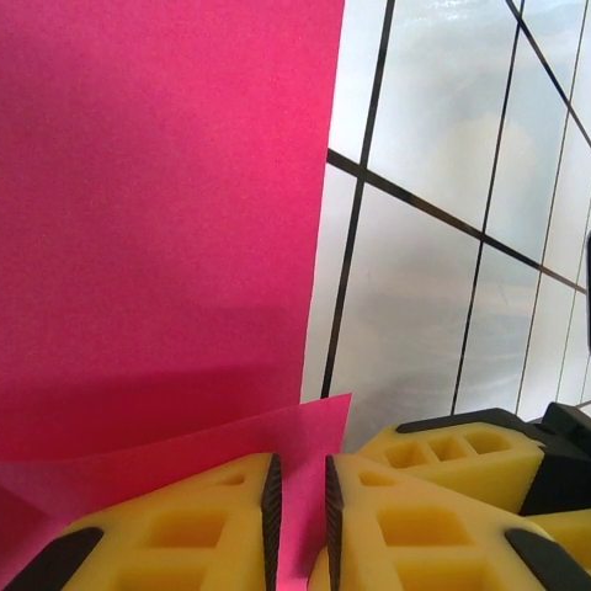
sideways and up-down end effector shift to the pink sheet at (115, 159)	Left: 3.5 cm; up: 5.6 cm.
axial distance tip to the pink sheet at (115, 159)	2.2 cm.
